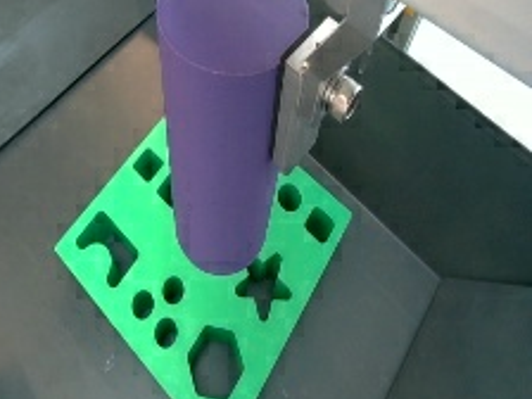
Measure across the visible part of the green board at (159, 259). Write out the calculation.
Actual span ~ 23.8 cm
Edges: (80, 216), (291, 330)
Apparent span = sqrt((291 - 80)**2 + (330 - 216)**2) = 240 px
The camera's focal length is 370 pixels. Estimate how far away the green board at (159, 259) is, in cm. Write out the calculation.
Depth = focal length * actual span / apparent span = 370 * 23.8 / 240 = 36.7 cm
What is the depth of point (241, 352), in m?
0.349
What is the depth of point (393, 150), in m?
0.413
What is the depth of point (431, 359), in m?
0.375
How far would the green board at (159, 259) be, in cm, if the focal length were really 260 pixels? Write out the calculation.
Depth = focal length * actual span / apparent span = 260 * 23.8 / 240 = 25.8 cm
